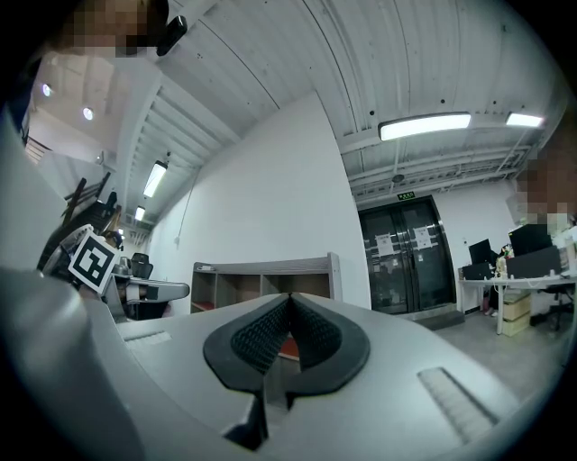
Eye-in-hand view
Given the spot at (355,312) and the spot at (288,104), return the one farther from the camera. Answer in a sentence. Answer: Seen from the camera, of the spot at (355,312) and the spot at (288,104) the further one is the spot at (288,104).
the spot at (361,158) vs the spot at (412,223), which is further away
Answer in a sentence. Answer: Between the spot at (361,158) and the spot at (412,223), the more distant from the lens is the spot at (412,223).
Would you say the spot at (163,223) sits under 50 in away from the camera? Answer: No.
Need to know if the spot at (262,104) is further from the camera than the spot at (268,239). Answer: Yes.
